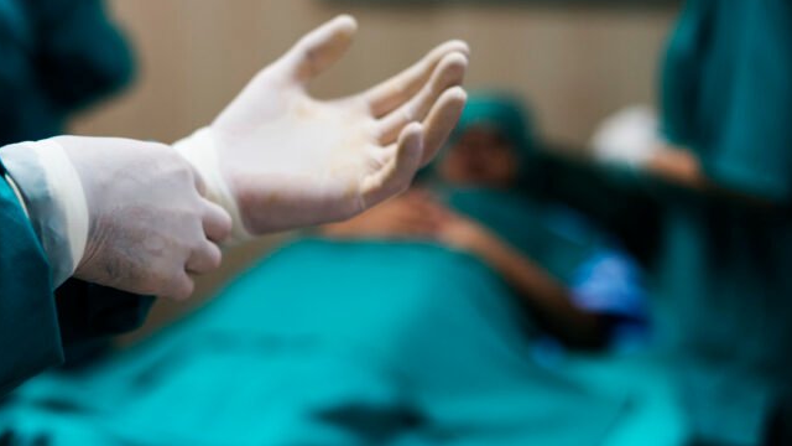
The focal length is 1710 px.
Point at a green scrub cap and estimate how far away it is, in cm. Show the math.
Location: (500, 119)
Endpoints: (467, 100), (532, 136)
Span in the image = sqrt((532 - 467)^2 + (136 - 100)^2) = 74 px
Actual span ≈ 12.6 cm
Depth = focal length * actual span / span in the image = 1710 * 12.6 / 74 = 291.2 cm
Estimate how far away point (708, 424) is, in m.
2.28
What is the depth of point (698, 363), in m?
2.36
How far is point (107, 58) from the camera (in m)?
2.55
